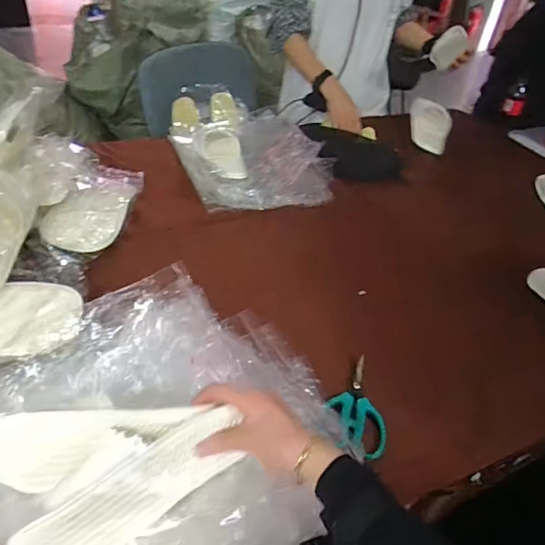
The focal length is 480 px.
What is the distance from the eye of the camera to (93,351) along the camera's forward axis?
0.563 m

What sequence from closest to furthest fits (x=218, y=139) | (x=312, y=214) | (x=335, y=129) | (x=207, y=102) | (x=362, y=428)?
(x=362, y=428)
(x=312, y=214)
(x=218, y=139)
(x=335, y=129)
(x=207, y=102)

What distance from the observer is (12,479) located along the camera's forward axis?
1.526 ft

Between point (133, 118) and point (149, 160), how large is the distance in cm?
116.8

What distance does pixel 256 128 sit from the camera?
3.992 ft

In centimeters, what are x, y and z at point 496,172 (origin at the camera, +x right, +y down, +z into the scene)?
(64.0, -28.5, 136.2)

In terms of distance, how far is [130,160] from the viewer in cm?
106.3

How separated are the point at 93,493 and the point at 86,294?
37.0 centimetres

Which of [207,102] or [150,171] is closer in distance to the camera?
[150,171]

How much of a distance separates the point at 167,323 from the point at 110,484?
0.189 metres

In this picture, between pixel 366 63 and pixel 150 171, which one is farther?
pixel 366 63

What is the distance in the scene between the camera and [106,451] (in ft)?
1.422

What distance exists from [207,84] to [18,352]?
4.899 ft

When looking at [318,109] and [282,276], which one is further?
[318,109]

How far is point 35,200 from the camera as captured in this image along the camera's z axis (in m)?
0.739

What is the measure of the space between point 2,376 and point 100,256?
28.4cm

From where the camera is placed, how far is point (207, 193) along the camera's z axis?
95.9 centimetres

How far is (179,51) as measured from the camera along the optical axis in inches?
67.28

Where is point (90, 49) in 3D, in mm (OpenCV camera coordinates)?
(-815, -997, 2134)

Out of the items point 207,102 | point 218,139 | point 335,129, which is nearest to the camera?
point 218,139

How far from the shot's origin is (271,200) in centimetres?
97.0

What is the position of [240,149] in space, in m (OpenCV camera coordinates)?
(-0.074, -0.288, 1.114)

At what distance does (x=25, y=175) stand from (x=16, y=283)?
0.232 m
